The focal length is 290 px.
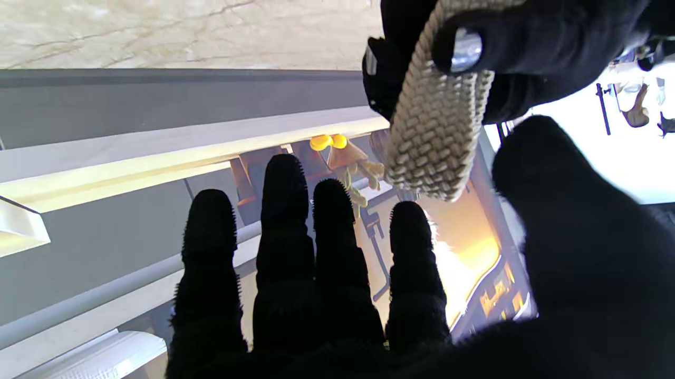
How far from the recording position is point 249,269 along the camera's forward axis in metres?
0.388

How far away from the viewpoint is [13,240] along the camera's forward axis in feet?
0.847

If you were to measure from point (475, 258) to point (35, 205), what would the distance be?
89.3 cm

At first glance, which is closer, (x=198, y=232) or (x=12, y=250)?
(x=198, y=232)

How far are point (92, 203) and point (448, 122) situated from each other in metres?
0.360

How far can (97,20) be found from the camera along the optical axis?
0.258 m

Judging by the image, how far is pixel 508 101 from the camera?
0.152 metres

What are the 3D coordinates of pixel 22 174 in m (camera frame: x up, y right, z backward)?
(0.015, -0.307, -0.276)

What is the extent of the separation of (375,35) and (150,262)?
1.561 ft

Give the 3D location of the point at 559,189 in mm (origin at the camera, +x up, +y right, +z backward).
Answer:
(0, 47, -61)

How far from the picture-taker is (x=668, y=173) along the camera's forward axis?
279.8 cm

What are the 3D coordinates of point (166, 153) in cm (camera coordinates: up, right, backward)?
(4.6, -21.5, -36.2)

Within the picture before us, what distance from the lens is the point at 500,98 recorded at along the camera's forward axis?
15.1 centimetres

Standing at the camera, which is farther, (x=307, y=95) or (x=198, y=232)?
(x=307, y=95)

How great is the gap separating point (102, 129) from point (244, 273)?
0.787 ft

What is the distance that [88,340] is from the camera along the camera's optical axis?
0.271m

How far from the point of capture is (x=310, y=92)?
556 mm

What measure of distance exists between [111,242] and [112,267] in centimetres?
2.6

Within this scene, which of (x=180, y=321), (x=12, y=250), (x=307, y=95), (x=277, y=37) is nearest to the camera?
(x=180, y=321)

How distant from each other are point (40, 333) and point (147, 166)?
0.614ft

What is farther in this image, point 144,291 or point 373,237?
point 373,237

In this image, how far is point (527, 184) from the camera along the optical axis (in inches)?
2.57

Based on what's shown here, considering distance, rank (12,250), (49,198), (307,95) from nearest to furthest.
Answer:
1. (12,250)
2. (49,198)
3. (307,95)
